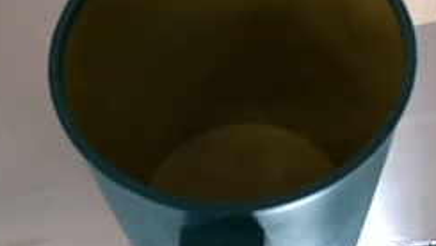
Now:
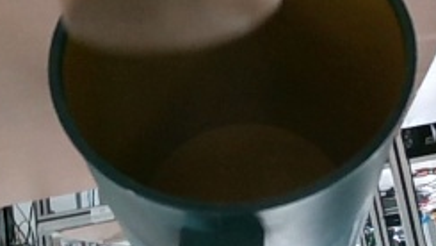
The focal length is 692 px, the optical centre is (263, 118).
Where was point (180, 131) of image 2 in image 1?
moved
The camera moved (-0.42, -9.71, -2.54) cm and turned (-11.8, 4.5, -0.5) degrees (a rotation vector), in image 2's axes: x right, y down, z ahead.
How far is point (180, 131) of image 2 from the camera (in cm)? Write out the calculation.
In image 1: it moved, so can't triangulate
Depth ~ 23.4 cm
